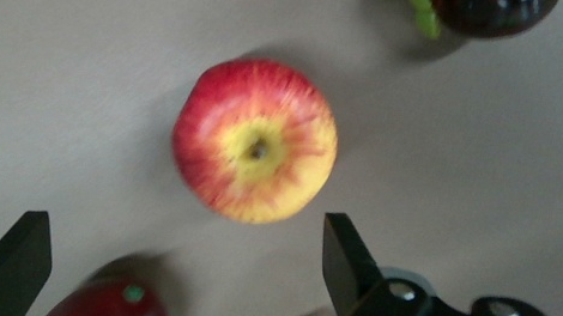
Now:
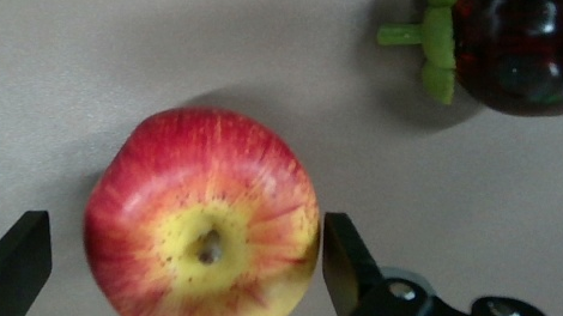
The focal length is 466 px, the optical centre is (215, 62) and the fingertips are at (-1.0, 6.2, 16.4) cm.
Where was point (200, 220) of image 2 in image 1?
[250, 132]
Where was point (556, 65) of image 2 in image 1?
out of view
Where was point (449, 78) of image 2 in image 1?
[431, 18]
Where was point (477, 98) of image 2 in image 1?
[457, 31]
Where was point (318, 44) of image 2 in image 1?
[330, 4]
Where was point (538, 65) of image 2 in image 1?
out of view
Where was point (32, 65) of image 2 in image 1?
[118, 45]
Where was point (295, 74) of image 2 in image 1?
[315, 29]
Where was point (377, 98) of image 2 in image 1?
[383, 40]
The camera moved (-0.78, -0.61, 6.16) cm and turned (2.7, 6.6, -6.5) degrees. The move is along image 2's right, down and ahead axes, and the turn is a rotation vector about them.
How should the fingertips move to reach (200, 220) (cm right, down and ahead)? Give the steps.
Match in image 1: (250, 132)
Lens distortion: small
With the camera's turn undone = (250, 132) rotated by (-2.7, -6.6, 6.5) degrees = (187, 155)
Parallax in y = 155 − 220 = -65 px
Pixels from centre = 155 − 62 = 93 px
Depth = (focal length × move down − pixels from centre × move ahead) ÷ parallax = (466 × (-0.61) − 93 × 6.16) ÷ (-65) = (-284.26 − 572.88) ÷ (-65) = -857.14 ÷ (-65) = 13.2 cm
Right of the camera = (x − centre x) × depth ÷ focal length = (200 − 215) × 13.2 ÷ 466 = -0.4 cm
Down from the camera = (y − centre y) × depth ÷ focal length = (220 − 62) × 13.2 ÷ 466 = 4.5 cm
From the fingertips = (right, down, depth) − fingertips = (-0.4, 4.5, 13.2) − (-1.0, 6.2, 16.4) = (0.6, -1.7, -3.2) cm
Is that point where the fingertips would close? no
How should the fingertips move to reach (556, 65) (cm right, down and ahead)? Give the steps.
Match in image 1: out of view, so can't triangulate
Depth ≈ 14.5 cm
Right of the camera = (x − centre x) × depth ÷ focal length = (556 − 215) × 14.5 ÷ 466 = 10.6 cm
Down from the camera = (y − centre y) × depth ÷ focal length = (65 − 62) × 14.5 ÷ 466 = 0.1 cm
From the fingertips = (right, down, depth) − fingertips = (10.6, 0.1, 14.5) − (-1.0, 6.2, 16.4) = (11.6, -6.1, -1.9) cm
Is that point where the fingertips would close? no
